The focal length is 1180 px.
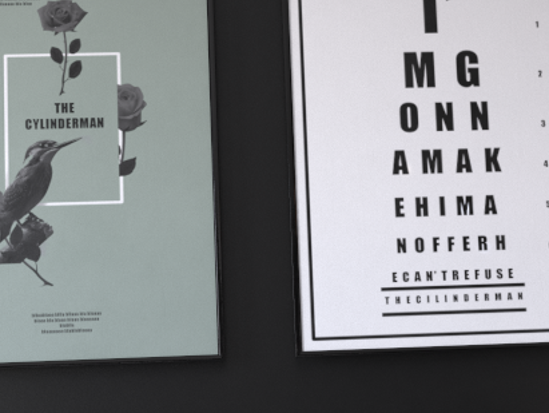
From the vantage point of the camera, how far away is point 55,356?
2.98 m

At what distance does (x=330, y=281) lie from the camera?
9.94 feet

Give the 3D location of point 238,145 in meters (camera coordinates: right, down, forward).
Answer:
(-0.09, -0.16, 3.15)

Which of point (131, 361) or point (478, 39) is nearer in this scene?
point (131, 361)

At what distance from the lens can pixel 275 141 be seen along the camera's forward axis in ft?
10.4

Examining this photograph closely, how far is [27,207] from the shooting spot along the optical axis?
306cm

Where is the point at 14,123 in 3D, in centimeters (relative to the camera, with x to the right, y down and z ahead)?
(-66, -21, 311)

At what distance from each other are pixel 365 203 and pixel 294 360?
44 cm

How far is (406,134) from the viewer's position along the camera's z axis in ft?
10.2

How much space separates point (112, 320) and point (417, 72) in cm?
102

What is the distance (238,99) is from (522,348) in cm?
99

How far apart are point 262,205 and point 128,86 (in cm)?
46

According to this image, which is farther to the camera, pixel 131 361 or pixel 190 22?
pixel 190 22

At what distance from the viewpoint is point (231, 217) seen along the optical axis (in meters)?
3.11

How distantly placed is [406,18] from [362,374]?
0.95 m

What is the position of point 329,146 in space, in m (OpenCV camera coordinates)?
(0.14, -0.15, 3.10)

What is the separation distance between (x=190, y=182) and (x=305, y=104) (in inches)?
14.2

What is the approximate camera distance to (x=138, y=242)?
3.05m

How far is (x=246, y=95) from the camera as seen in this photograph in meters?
3.18

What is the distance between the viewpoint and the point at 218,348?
2987 millimetres
